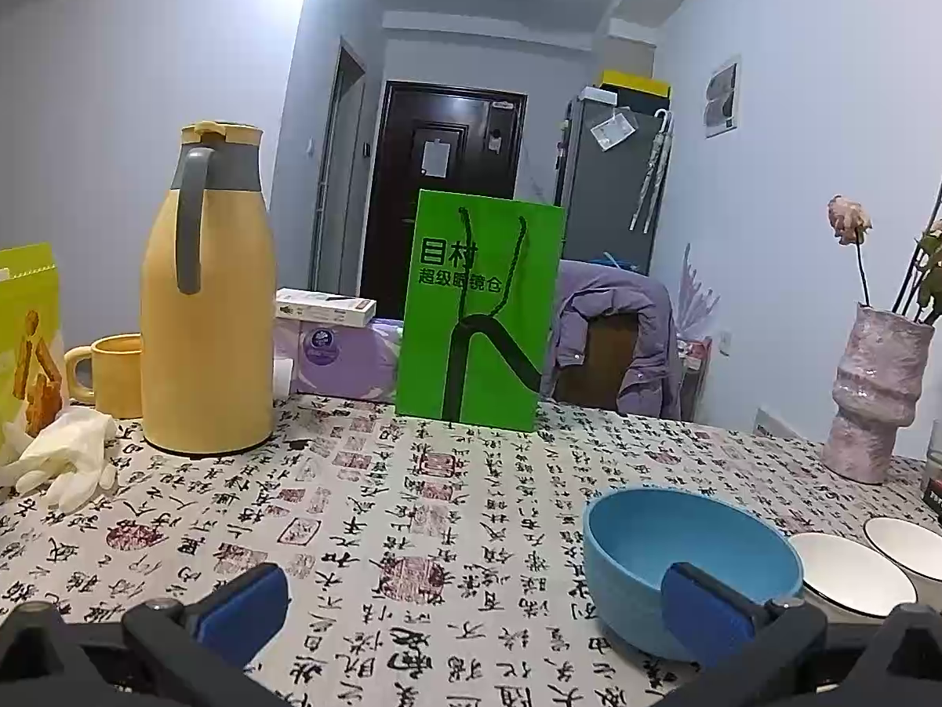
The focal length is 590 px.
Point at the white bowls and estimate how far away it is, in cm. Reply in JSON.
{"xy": [852, 577], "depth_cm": 38.5}
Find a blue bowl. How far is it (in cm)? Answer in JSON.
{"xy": [683, 545], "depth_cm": 41.4}
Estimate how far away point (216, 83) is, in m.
2.40
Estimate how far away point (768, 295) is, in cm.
176.7
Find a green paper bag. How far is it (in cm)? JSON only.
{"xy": [479, 310], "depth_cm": 68.1}
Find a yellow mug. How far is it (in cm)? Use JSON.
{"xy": [110, 377], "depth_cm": 56.4}
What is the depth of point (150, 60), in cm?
232.4
